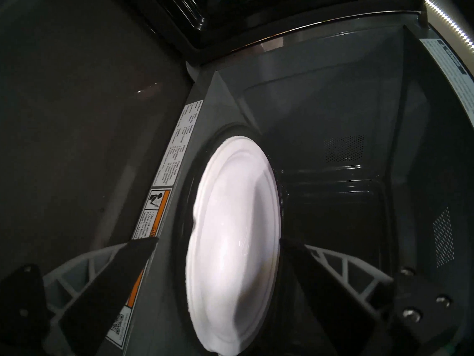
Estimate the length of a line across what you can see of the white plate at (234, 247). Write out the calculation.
Real size ~ 23.5 cm
Opposite edges: (218, 355), (248, 138)
Size in pixels = sqrt((248 - 218)**2 + (355 - 138)**2) = 219 px
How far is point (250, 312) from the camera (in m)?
0.26
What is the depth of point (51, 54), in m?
0.13
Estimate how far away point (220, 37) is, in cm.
22.0
